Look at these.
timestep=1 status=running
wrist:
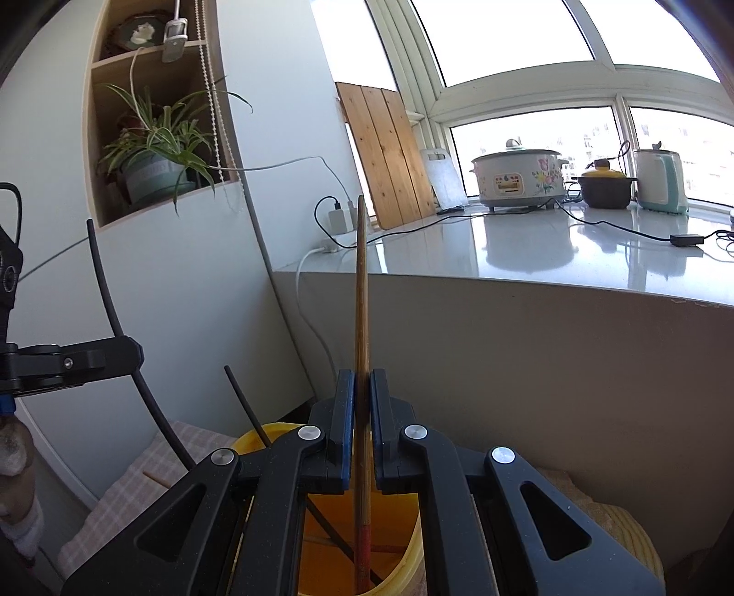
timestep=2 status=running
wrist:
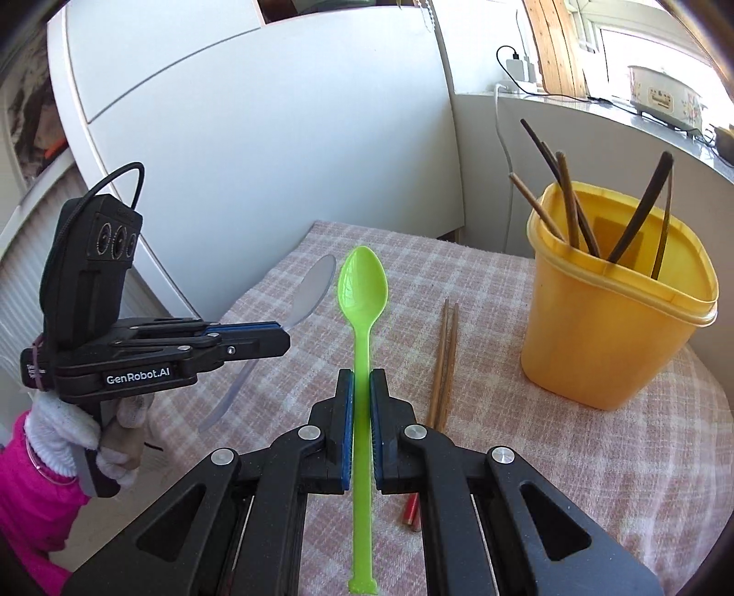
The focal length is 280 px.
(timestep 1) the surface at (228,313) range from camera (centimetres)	50
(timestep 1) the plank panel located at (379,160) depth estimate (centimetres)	69
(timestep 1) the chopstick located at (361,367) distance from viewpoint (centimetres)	12
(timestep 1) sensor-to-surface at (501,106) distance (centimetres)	66
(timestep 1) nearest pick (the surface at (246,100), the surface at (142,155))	surface at (142,155)
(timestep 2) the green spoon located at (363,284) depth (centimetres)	15
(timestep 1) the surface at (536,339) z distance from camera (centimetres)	21
